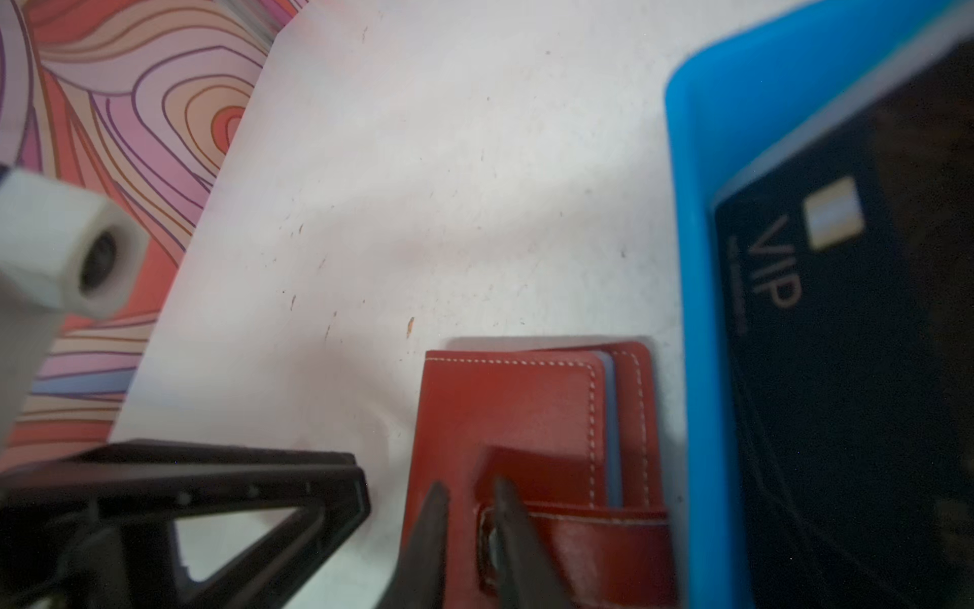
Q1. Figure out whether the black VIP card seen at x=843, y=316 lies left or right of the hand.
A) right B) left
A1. A

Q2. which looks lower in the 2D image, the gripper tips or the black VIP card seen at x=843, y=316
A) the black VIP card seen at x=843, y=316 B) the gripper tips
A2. B

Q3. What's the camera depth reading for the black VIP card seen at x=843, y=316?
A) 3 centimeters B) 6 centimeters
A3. B

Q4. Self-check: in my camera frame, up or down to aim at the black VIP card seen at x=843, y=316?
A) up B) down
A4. A

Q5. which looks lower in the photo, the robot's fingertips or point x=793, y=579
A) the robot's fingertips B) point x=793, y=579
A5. B

